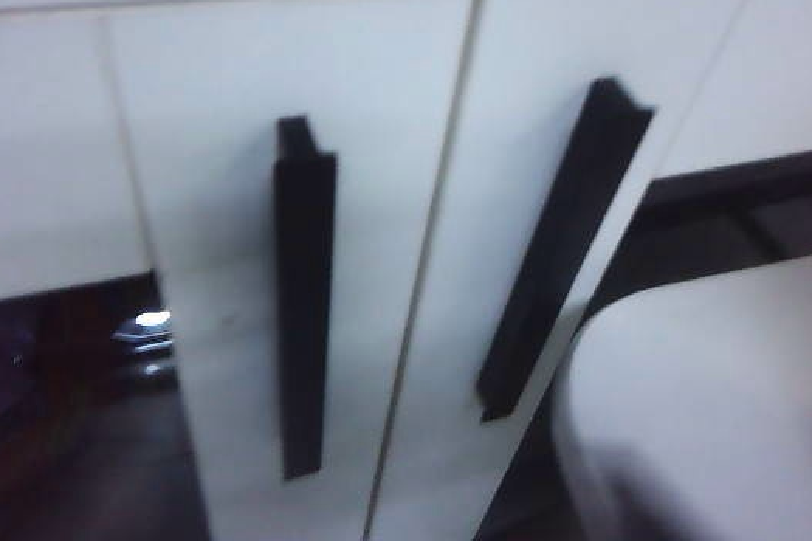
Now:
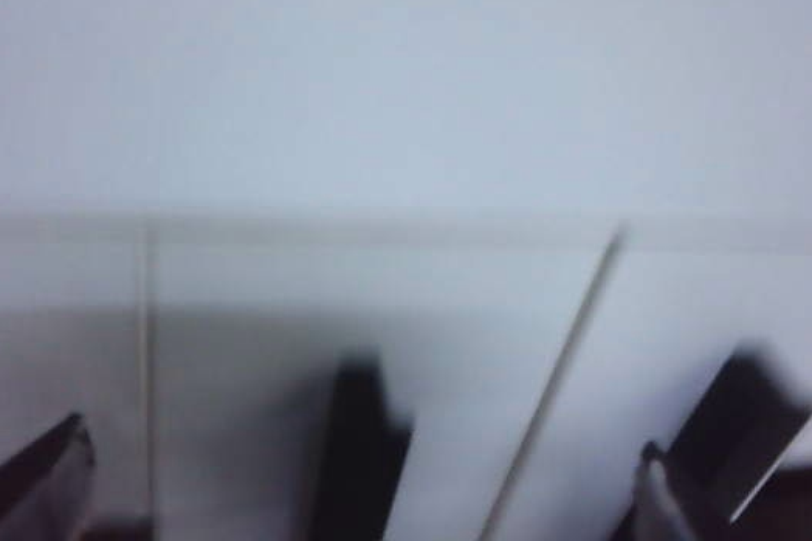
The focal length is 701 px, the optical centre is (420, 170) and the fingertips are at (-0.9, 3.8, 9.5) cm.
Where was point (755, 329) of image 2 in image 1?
[607, 67]
